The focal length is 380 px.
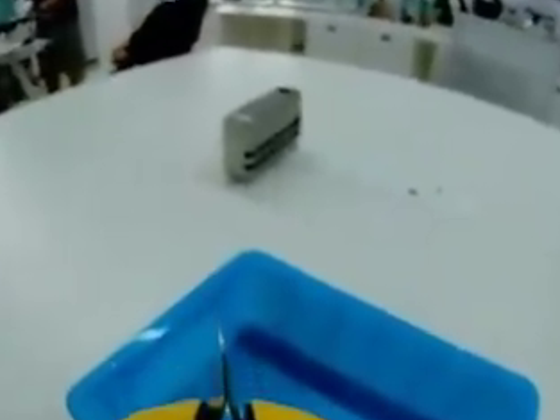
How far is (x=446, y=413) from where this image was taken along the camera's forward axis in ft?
0.521

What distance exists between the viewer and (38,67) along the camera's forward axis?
182.2 centimetres

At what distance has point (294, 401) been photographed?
180 millimetres

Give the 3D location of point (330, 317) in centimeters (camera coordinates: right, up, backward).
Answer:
(2.5, -5.2, -18.0)

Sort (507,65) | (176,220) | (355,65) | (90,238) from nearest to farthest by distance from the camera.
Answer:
(90,238) → (176,220) → (507,65) → (355,65)

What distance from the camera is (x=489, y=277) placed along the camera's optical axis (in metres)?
0.272

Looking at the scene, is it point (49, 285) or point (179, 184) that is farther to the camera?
point (179, 184)

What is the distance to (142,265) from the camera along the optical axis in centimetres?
25.9

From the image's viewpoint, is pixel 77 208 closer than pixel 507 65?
Yes

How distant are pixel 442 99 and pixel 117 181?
25.17 inches

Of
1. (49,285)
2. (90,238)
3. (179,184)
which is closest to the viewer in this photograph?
(49,285)

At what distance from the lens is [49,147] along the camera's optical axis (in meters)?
0.421

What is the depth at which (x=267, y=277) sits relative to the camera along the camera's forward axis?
19.1 centimetres

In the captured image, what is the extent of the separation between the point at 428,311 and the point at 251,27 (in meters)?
3.297

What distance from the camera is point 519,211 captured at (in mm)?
361

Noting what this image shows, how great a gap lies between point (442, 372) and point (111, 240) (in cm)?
25.0

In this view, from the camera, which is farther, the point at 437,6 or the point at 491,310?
the point at 437,6

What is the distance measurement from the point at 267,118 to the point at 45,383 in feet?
0.951

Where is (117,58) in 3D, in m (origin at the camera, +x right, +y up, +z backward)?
(-0.795, 0.776, -1.670)

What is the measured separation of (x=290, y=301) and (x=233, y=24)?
10.536 ft

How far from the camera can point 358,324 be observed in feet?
0.566

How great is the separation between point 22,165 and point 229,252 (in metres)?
0.303

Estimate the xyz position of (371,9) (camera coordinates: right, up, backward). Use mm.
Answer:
(1330, 2706, -4570)
